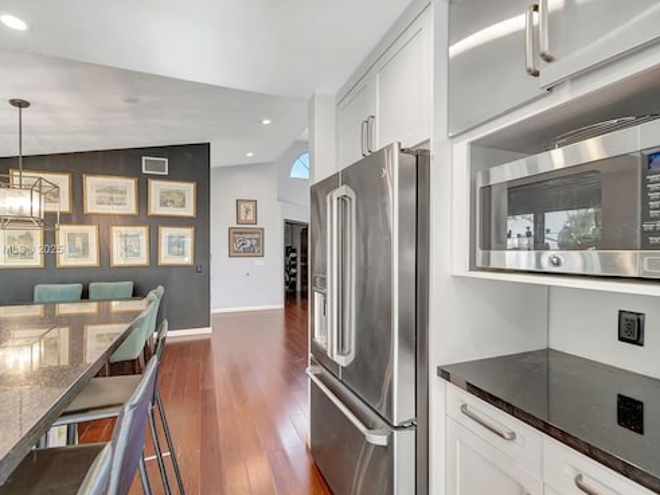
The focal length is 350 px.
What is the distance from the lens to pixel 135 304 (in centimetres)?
226

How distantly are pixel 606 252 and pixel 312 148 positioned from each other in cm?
179

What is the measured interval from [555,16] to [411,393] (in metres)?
1.30

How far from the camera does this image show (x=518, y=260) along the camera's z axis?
3.78 feet

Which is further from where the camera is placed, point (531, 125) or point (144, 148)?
point (144, 148)

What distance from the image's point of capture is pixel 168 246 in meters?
5.47

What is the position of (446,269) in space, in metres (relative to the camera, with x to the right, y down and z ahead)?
(0.46, 0.09, 1.40)

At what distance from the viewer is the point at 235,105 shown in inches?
158

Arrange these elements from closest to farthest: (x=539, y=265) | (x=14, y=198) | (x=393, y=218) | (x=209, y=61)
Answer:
(x=539, y=265), (x=393, y=218), (x=209, y=61), (x=14, y=198)

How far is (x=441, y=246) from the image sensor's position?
1.40 m

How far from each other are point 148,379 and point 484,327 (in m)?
1.26

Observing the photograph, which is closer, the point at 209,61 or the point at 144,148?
the point at 209,61

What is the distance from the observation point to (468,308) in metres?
1.43

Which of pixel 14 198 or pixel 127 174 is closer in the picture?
pixel 14 198

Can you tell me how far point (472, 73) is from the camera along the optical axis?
4.13ft

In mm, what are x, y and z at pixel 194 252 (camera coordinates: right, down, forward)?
(-2215, 80, 5615)

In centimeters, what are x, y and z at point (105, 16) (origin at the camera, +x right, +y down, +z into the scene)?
(-104, -106, 159)

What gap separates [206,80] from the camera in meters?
2.19

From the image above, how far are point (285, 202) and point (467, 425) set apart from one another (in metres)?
7.33

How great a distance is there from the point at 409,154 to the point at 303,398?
260cm

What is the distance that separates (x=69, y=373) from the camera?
103 cm

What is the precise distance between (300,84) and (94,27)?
1.10m

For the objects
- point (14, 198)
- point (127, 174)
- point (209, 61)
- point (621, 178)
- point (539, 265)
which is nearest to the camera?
point (621, 178)
